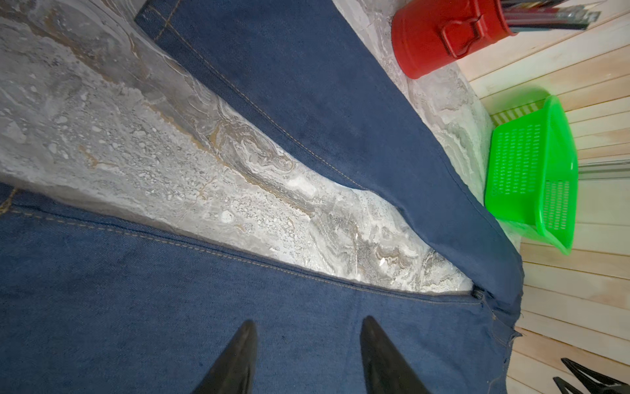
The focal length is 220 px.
Prompt: Would the gripper still be short of the red pencil cup after advancing 10 centimetres in the direction it points? True or false?
Response: True

Prompt: State the lateral offset of the red pencil cup with respect to the gripper tips. (Unit: centimetres)
Response: 15.9 centimetres right

